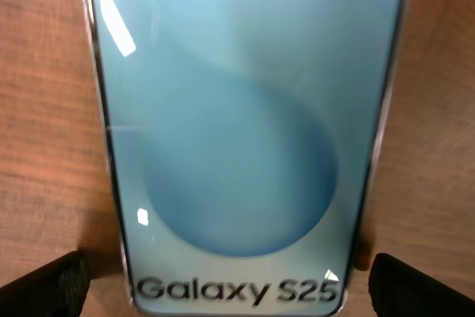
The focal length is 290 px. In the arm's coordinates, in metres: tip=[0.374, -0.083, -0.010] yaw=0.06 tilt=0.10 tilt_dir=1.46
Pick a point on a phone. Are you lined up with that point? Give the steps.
Phone: pixel (244, 81)
Going straight down, the gripper lands at: (231, 267)
Error right in the image ~ 0.003 m
Error up in the image ~ 0.059 m
Image right, in the arm's axes = (cos(yaw), sin(yaw)) = (cos(0.06), sin(0.06)) = (0.998, 0.060)
Image up, in the arm's axes = (-sin(yaw), cos(yaw)) = (-0.060, 0.998)
Move = error right * image right + error up * image up = 0.003 * (0.998, 0.060) + 0.059 * (-0.060, 0.998) = (-0.001, 0.059) m
New position = tip + move = (0.374, -0.083) + (-0.001, 0.059) = (0.373, -0.024) m
Distance to move = sqrt((-0.001)**2 + 0.059**2) = 0.059 m
Lined up (within 0.02 m)? 0.059 >= 0.02, so no
